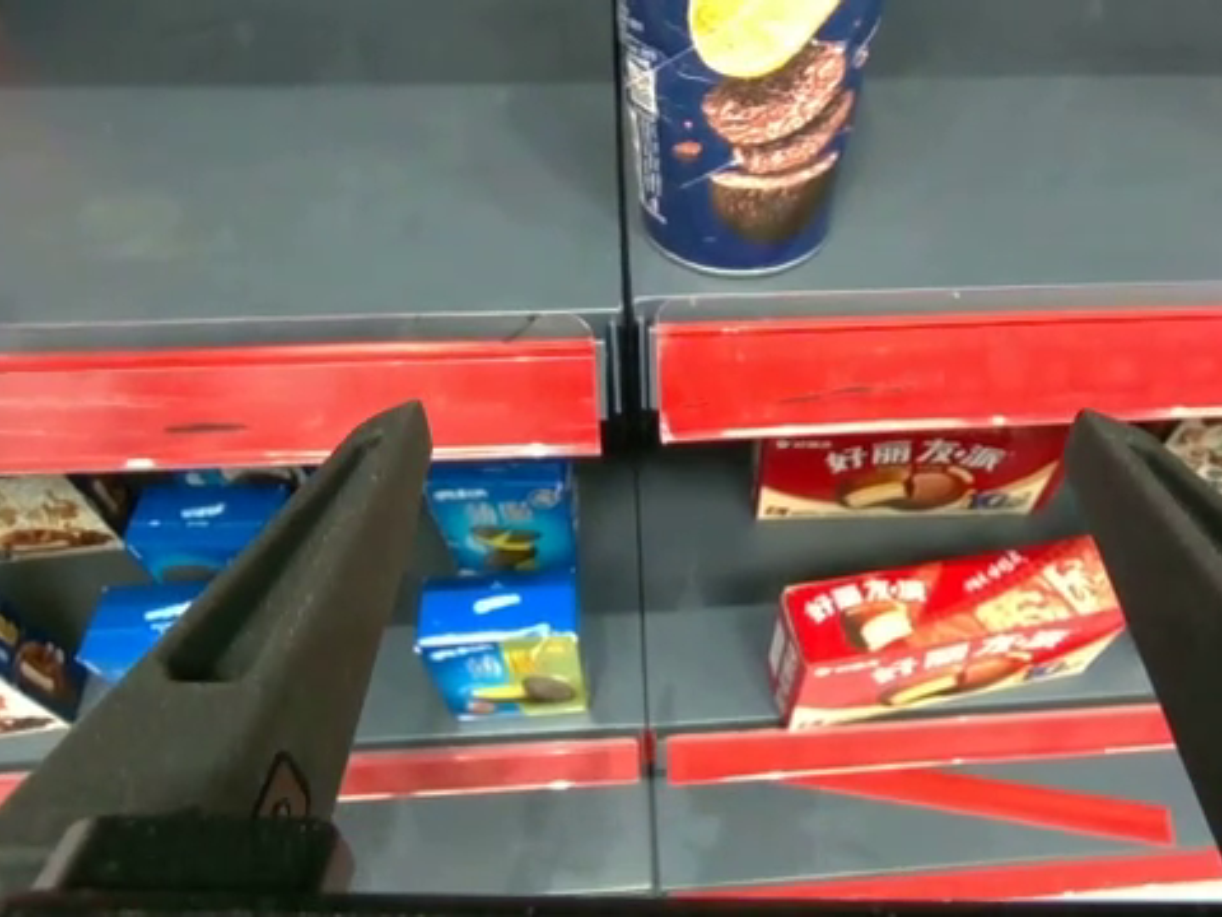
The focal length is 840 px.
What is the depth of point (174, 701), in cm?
7.3
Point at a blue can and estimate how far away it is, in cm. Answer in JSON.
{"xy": [739, 64], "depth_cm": 22.5}
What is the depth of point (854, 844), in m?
0.681
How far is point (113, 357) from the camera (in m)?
0.263
